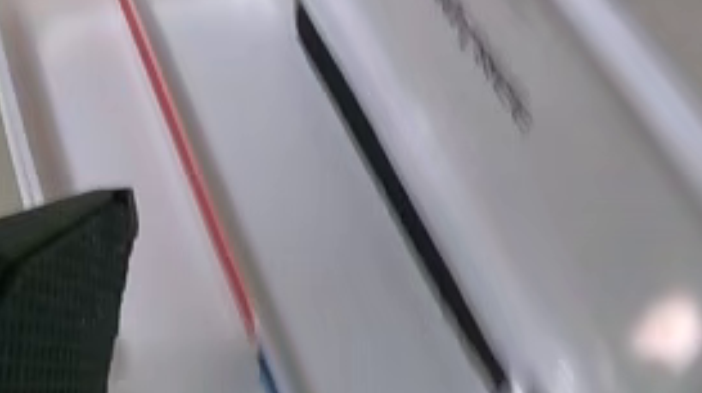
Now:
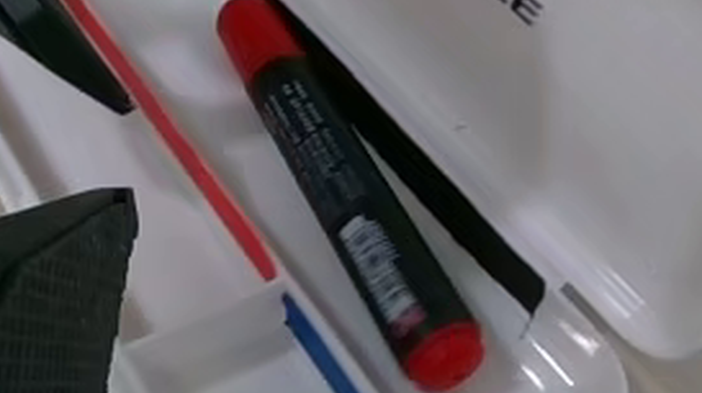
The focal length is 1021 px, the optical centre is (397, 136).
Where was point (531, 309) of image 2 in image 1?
out of view
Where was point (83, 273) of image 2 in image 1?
on the gripper
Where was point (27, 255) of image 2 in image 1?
on the gripper
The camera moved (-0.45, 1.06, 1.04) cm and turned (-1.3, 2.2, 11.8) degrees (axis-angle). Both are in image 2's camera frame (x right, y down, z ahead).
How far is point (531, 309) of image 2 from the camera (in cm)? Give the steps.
Same point in image 1: out of view, so can't triangulate
Depth ≈ 21.4 cm
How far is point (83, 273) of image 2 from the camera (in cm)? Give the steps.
Same point in image 1: it moves with the camera, so can't triangulate
Depth ≈ 8.8 cm
